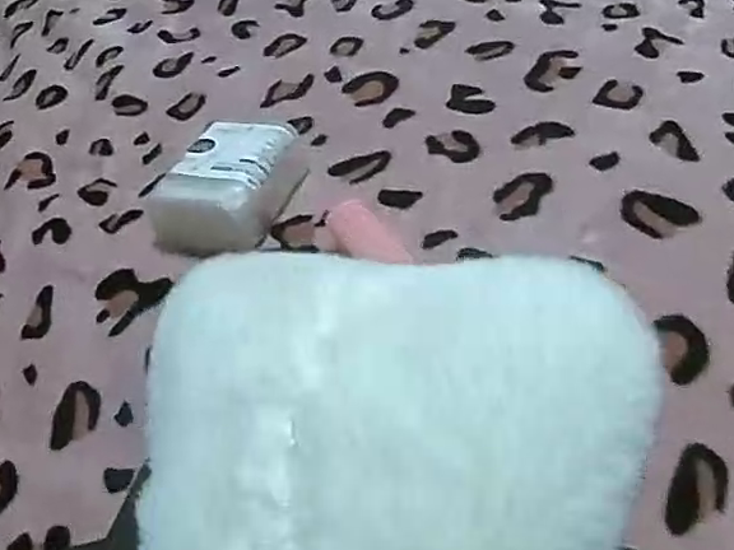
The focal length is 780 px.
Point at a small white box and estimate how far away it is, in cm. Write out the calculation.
Pixel: (230, 185)
Edges: (168, 251), (293, 127)
Apparent size = √((293 − 168)² + (251 − 127)²) = 176 px
Actual size ≈ 9.8 cm
Distance = focal length × actual size ÷ apparent size = 780 × 9.8 ÷ 176 = 43.4 cm
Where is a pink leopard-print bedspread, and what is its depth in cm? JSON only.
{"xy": [618, 26], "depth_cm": 49.7}
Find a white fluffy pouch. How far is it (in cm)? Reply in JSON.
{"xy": [402, 497], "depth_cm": 8.2}
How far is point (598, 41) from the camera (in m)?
0.487
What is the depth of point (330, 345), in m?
0.092
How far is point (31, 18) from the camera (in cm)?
68.7
